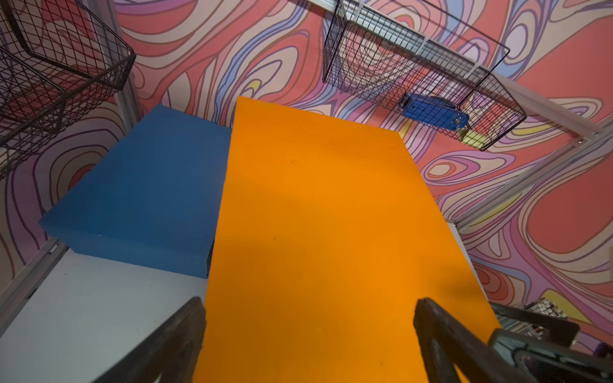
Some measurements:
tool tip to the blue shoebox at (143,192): 43.5 cm
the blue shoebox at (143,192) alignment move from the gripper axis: left 30.7 cm, down 9.9 cm
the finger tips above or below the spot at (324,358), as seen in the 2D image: above
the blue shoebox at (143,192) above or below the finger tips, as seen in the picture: above
